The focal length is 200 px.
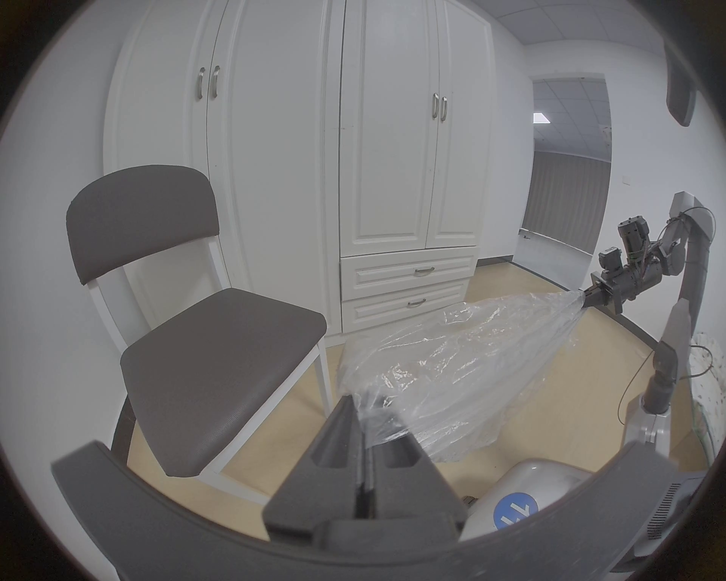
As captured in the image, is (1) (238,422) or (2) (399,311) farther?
(2) (399,311)

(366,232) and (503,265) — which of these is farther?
(503,265)

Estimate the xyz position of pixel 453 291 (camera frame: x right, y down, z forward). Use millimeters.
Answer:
(523, 0, 1075)

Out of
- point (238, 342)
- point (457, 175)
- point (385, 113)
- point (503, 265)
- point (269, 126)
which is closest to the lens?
point (238, 342)

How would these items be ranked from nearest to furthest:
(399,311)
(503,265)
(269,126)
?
1. (269,126)
2. (399,311)
3. (503,265)

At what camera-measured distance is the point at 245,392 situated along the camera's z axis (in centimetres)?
23.4

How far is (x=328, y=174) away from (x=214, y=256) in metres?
0.43

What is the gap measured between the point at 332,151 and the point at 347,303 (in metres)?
0.57

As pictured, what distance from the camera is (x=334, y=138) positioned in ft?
1.68

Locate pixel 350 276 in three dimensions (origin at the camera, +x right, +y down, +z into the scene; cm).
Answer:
(-4.7, -5.9, 75.7)

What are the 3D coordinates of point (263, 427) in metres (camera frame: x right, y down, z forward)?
(-0.340, 0.468, 0.545)

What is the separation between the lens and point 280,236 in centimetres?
59.8

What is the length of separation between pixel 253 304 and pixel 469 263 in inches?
41.28

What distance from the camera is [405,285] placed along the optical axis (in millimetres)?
886

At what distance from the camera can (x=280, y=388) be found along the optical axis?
0.32 metres

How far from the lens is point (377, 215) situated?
694mm

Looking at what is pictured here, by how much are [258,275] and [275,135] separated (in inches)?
17.67

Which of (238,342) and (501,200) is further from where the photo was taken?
(501,200)

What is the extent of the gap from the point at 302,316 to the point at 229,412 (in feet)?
0.78

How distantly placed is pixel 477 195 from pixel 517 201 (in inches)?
64.96

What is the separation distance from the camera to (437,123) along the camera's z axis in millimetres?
591

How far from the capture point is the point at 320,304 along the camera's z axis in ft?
2.55

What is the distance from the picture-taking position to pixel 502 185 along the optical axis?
61.94 inches
